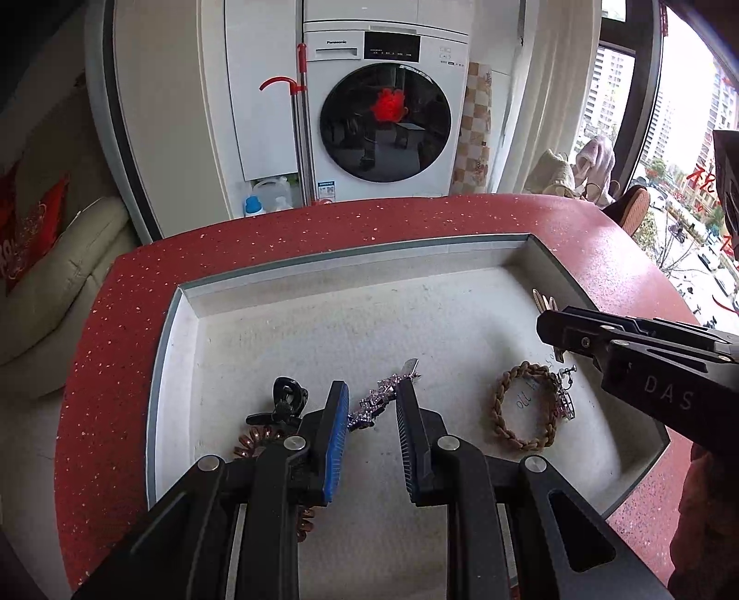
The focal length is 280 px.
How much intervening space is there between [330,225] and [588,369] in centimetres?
26.8

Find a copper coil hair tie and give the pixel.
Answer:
[253,444]

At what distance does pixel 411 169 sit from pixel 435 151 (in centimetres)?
13.0

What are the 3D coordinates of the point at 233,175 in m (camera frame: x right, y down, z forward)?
(-0.493, -0.501, 0.840)

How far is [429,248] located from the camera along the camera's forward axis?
0.204 meters

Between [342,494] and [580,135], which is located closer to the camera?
[342,494]

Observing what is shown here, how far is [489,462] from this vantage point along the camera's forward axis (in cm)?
7.0

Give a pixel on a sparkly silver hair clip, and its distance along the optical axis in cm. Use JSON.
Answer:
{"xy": [377, 402], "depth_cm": 14.8}

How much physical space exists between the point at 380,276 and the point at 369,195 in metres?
1.003

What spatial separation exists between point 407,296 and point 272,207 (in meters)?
0.947

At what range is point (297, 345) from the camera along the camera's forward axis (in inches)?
7.04

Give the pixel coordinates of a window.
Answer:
(684,139)

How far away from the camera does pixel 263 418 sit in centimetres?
13.0

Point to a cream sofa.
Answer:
(56, 286)

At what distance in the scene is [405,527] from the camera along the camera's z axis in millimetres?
110

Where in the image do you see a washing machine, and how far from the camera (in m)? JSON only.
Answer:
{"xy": [386, 111], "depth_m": 0.830}

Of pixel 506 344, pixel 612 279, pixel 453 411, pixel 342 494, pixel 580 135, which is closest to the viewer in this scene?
pixel 342 494

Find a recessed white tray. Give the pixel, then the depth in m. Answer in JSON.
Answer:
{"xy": [351, 261], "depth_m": 0.194}

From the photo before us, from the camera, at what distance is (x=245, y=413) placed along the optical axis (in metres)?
0.147

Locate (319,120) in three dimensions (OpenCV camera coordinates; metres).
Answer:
(-0.185, -0.679, 0.811)

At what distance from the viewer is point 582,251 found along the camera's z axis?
0.891 ft

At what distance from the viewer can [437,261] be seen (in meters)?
0.215

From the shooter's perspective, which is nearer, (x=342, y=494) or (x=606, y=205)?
(x=342, y=494)
